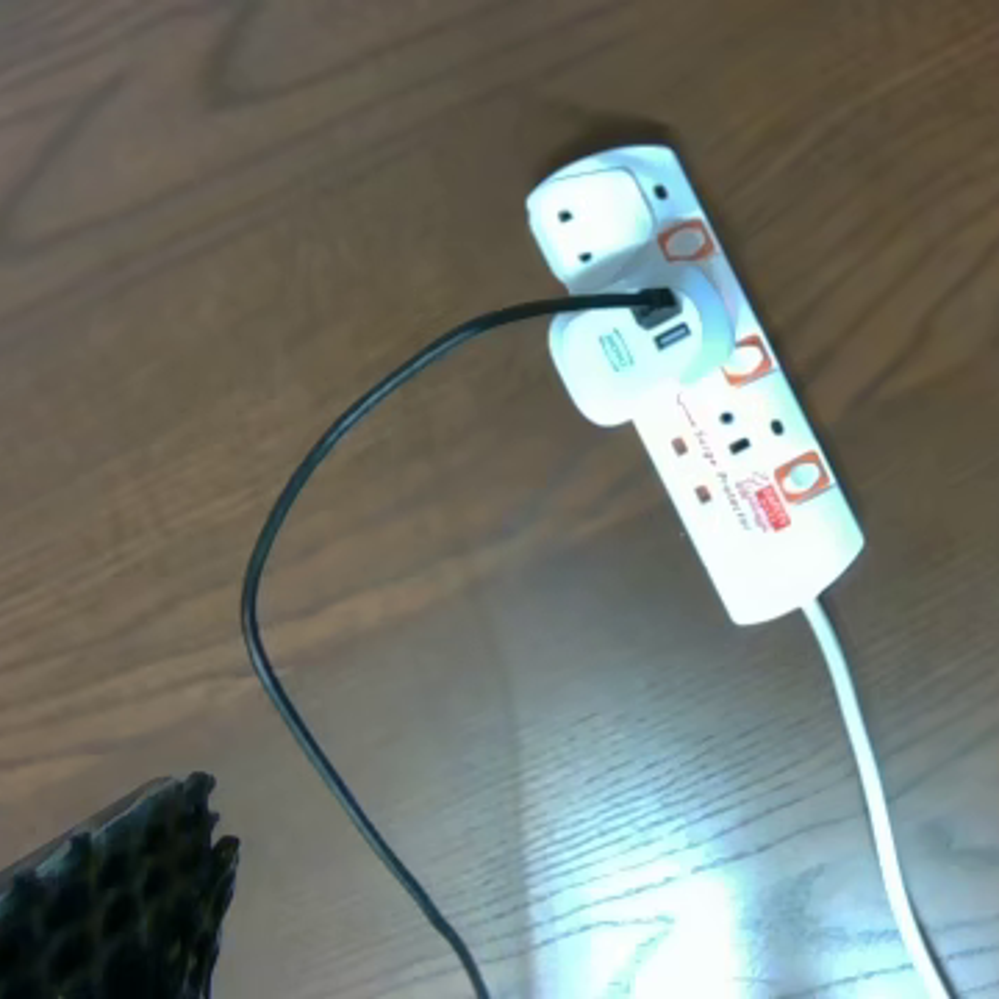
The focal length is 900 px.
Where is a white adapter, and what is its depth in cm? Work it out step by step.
Position in the image: (670, 373)
Opposite edges: (569, 168), (791, 612)
Size in the image = √((791 - 569)² + (612 - 168)²) = 496 px
Physical size ≈ 20.5 cm
Depth = focal length · physical size / size in the image = 900 · 20.5 / 496 = 37.2 cm
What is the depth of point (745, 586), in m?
0.376
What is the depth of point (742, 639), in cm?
40.3
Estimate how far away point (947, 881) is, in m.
0.401
